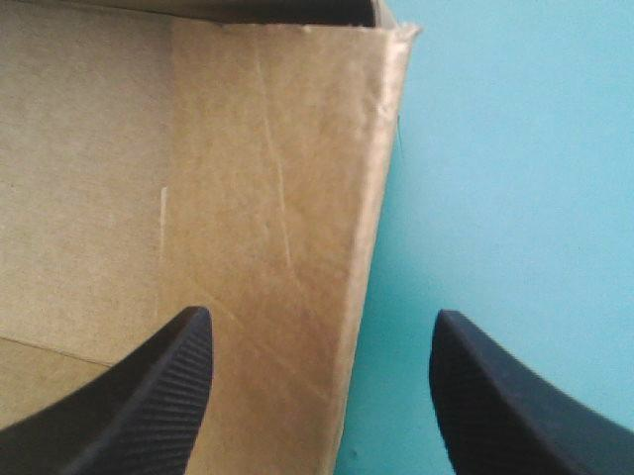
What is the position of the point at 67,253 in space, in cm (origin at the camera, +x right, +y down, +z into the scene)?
(-13.1, 2.1, 26.0)

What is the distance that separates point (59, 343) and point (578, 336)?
0.261 m

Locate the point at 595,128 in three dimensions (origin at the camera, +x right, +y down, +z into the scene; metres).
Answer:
(0.137, -0.043, 0.243)

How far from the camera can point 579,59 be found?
0.809 feet

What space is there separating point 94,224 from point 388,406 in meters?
0.177

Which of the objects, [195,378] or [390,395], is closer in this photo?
[195,378]

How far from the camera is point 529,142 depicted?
0.246m

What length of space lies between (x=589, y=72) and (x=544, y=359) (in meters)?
0.143

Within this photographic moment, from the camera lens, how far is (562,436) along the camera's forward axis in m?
0.070

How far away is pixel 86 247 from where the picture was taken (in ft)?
0.846

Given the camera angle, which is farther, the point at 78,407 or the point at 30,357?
the point at 30,357

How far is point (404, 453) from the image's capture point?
9.46 inches

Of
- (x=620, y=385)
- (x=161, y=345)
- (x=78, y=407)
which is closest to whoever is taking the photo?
(x=78, y=407)

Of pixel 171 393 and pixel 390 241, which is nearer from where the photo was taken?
pixel 171 393

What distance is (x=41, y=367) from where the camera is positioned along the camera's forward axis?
259 millimetres

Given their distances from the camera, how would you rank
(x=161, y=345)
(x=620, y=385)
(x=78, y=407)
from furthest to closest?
(x=620, y=385)
(x=161, y=345)
(x=78, y=407)

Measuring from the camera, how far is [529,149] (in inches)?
9.69

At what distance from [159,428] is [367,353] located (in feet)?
0.564

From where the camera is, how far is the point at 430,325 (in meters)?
0.245

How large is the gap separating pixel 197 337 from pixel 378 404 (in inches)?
6.43

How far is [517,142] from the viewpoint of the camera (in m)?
0.247

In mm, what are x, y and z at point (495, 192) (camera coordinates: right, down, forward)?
(90, -11, 246)

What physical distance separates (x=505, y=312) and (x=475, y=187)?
0.063 meters
